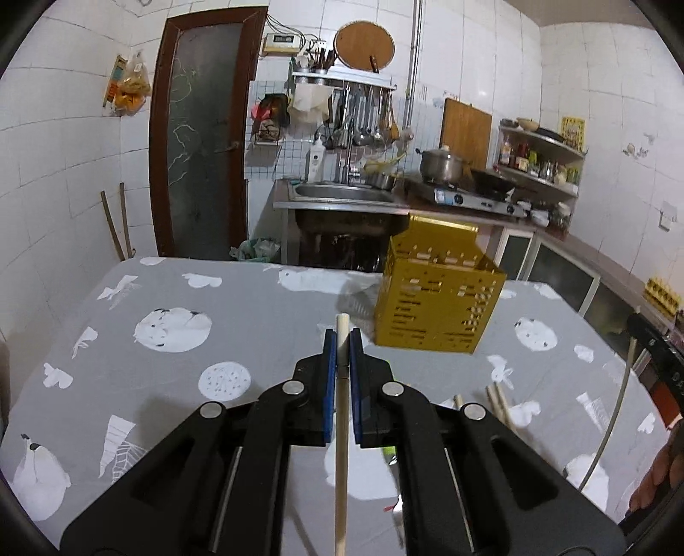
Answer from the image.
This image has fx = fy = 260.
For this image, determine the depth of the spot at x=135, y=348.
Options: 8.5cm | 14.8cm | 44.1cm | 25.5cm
25.5cm
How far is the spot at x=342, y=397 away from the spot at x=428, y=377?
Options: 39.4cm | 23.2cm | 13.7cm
23.2cm
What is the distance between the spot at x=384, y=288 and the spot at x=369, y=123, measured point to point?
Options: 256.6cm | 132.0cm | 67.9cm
132.0cm
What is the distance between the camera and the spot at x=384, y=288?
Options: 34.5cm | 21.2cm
34.5cm
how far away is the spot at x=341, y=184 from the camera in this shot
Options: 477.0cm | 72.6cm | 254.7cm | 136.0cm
136.0cm
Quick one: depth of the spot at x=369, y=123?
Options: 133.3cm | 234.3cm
133.3cm
